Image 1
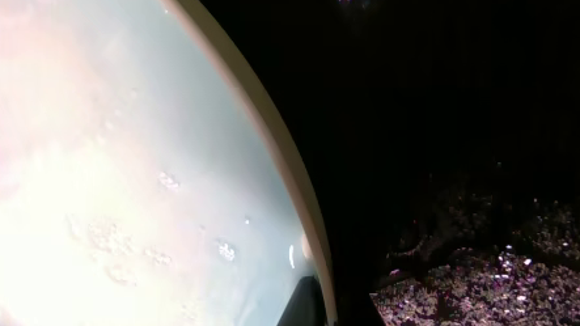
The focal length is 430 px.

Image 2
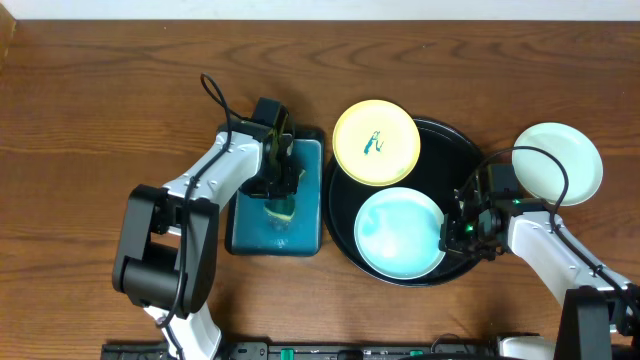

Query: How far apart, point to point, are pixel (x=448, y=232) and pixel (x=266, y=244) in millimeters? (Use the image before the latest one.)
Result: Approximately 42 mm
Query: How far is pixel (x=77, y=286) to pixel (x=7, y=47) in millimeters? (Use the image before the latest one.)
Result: Approximately 72 mm
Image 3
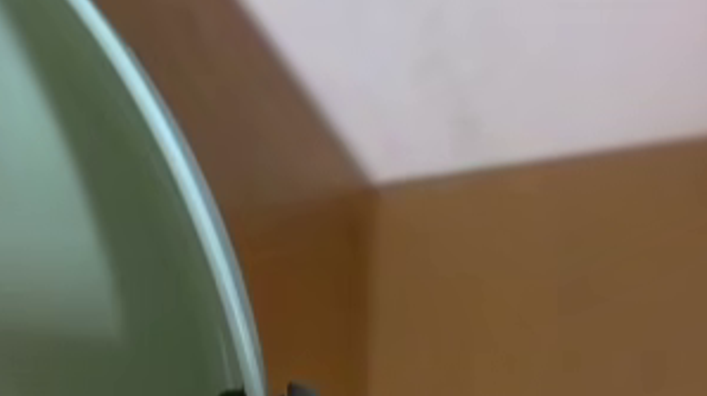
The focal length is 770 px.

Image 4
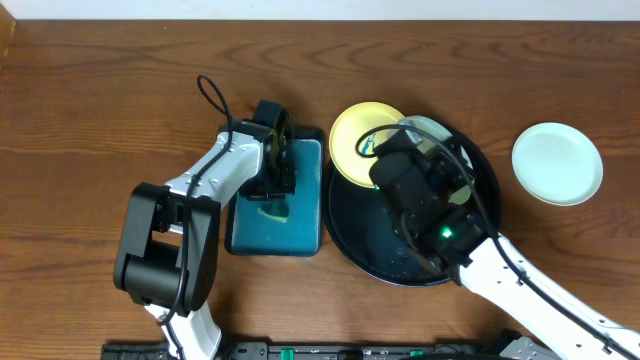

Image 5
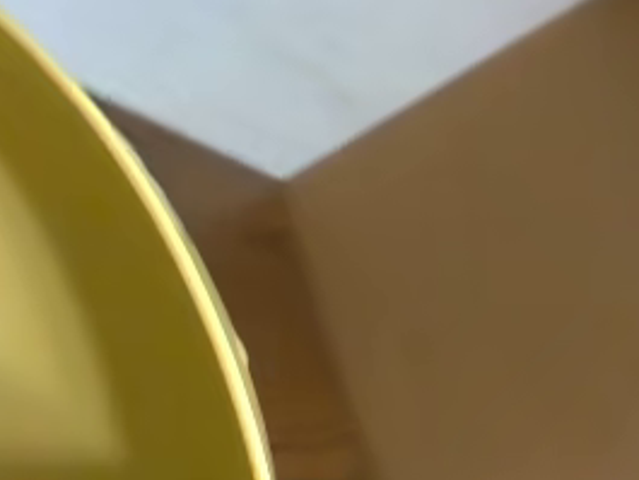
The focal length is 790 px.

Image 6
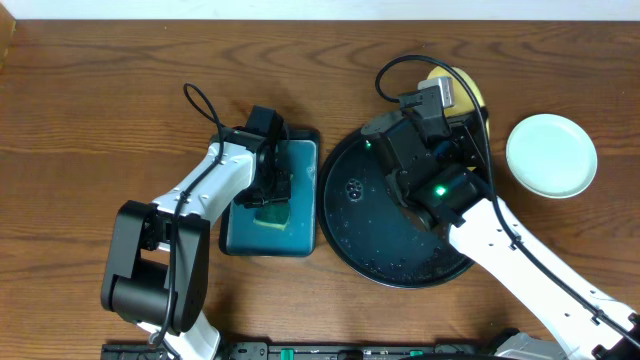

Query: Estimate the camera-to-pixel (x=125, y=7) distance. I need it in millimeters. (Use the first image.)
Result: Approximately 89 mm
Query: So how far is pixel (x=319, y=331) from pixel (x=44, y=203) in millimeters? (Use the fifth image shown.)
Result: Approximately 693 mm
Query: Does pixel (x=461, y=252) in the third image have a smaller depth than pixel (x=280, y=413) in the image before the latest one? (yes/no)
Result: No
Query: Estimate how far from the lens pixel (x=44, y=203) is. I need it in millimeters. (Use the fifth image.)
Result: Approximately 113 mm
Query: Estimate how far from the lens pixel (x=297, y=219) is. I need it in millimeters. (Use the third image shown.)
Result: Approximately 692 mm
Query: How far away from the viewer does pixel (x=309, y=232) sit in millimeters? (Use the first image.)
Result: Approximately 92 mm
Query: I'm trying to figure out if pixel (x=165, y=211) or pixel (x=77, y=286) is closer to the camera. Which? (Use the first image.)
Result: Pixel (x=165, y=211)
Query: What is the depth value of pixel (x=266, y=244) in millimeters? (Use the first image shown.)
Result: Approximately 102 mm
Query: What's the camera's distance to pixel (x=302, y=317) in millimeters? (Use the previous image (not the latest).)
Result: Approximately 781 mm
